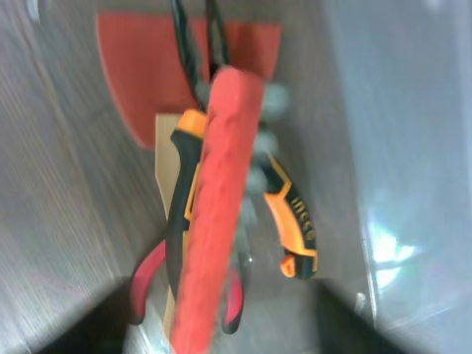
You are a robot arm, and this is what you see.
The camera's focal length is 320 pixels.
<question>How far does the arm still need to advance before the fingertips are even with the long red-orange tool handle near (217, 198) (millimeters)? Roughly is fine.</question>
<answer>48 mm.</answer>
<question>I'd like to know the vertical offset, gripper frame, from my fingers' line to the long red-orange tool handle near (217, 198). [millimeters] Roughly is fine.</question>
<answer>Up by 6 mm.</answer>
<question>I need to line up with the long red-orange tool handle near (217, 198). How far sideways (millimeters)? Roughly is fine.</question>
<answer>Left by 1 mm.</answer>
